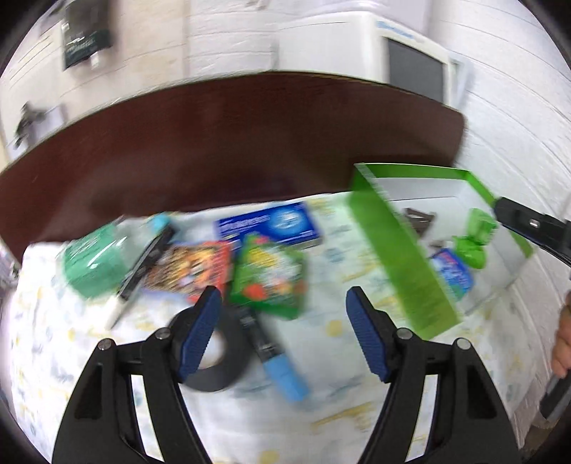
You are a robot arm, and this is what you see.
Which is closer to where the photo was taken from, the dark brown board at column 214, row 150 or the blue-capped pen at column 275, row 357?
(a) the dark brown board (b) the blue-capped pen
(b) the blue-capped pen
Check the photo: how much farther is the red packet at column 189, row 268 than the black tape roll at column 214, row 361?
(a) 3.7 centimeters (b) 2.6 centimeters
(b) 2.6 centimeters
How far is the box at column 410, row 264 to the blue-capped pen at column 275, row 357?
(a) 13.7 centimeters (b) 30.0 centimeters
(a) 13.7 centimeters
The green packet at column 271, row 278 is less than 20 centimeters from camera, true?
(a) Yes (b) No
(a) Yes
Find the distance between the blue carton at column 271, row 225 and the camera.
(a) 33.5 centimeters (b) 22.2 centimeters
(b) 22.2 centimeters
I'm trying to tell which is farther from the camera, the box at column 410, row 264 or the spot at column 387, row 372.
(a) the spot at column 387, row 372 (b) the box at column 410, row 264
(b) the box at column 410, row 264
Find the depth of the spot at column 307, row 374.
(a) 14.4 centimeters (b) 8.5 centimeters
(a) 14.4 centimeters
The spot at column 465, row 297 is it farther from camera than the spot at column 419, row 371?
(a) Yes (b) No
(a) Yes
